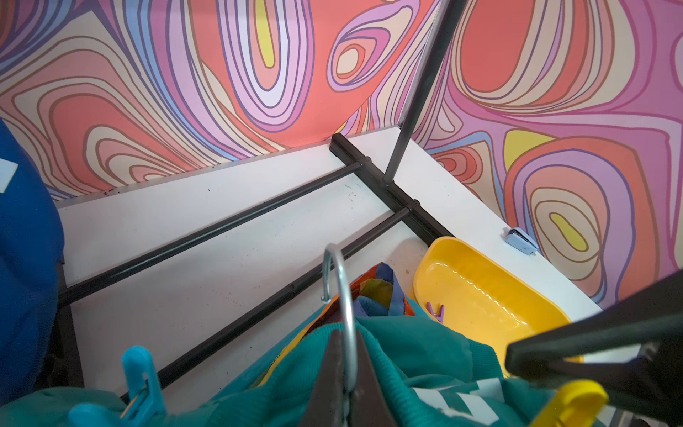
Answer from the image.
Input: How far off is the spot at pixel (x=345, y=212) from whoever took this picture? No need to be exact. Reply in plain English.
Output: The camera is 511 millimeters from the spot at pixel (x=345, y=212).
Input: Is a yellow tray visible?
Output: yes
Input: Work out how far the spot at pixel (x=376, y=101) is from the camera's viewpoint. No need to be exact. Reply in plain English.
Output: The depth is 707 millimeters.
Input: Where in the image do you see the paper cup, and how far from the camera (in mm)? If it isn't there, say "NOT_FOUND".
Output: NOT_FOUND
